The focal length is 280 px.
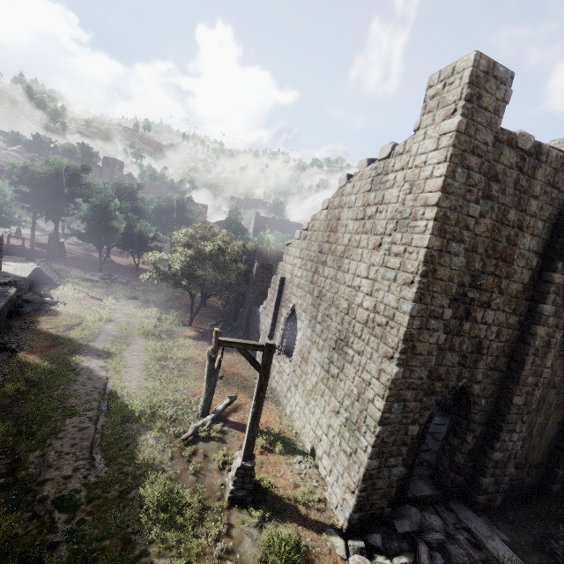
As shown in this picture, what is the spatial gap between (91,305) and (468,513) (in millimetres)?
26253

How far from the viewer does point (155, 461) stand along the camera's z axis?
8.96 metres

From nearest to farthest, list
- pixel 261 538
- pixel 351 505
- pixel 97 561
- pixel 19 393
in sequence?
1. pixel 97 561
2. pixel 261 538
3. pixel 351 505
4. pixel 19 393

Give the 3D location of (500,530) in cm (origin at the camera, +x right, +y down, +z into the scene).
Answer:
(712, 806, 916)

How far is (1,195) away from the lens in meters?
30.1

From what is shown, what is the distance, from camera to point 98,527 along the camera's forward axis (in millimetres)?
6773

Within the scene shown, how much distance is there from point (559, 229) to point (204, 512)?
42.5 feet

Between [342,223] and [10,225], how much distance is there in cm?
3803

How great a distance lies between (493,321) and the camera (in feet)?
27.9

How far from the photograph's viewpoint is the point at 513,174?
24.9 feet

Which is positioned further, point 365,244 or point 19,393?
point 19,393

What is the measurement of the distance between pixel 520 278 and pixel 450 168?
4.60m

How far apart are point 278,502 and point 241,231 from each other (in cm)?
4524

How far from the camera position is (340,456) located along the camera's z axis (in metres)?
8.52

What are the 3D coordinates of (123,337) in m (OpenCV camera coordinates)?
(-9.97, 3.53, 17.77)

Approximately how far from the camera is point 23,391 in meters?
11.0

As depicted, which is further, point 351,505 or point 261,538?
point 351,505

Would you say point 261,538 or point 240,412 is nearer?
point 261,538

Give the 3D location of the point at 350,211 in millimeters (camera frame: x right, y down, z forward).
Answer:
(2564, -2663, 10586)

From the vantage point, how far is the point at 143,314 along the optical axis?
2228 cm

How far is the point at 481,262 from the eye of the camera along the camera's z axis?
7.87m

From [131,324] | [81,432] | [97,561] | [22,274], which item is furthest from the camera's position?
[22,274]

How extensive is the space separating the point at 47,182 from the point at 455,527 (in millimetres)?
54454
